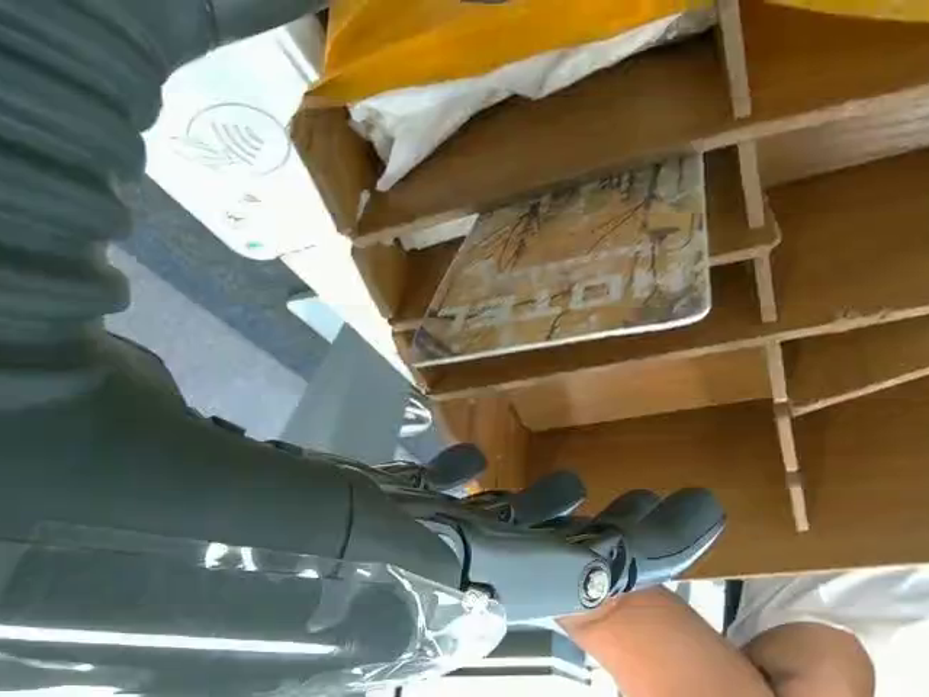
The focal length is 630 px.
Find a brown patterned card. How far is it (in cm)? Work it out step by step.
Pixel: (579, 267)
Opposite edges: (445, 278), (706, 237)
Apparent size = sqrt((706 - 445)**2 + (278 - 237)**2) = 264 px
Physical size ~ 5.2 cm
Depth = focal length * physical size / apparent size = 630 * 5.2 / 264 = 12.4 cm
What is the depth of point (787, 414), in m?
0.173
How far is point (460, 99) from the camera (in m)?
0.150
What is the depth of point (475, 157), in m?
0.159
